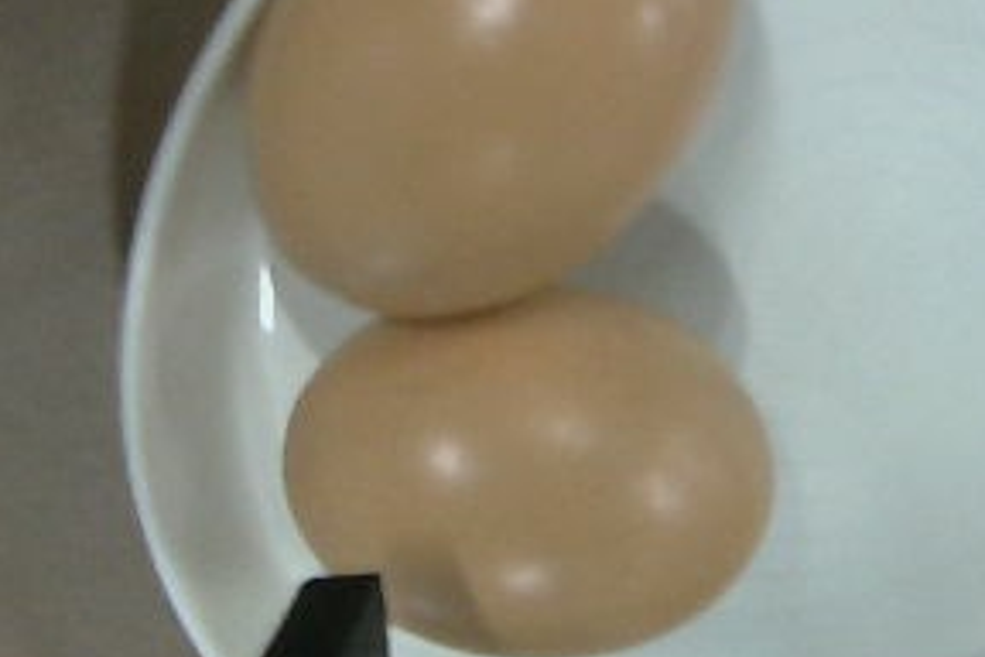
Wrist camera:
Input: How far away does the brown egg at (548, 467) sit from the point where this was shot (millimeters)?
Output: I'd say 164 mm.
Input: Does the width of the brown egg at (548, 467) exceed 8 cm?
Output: No
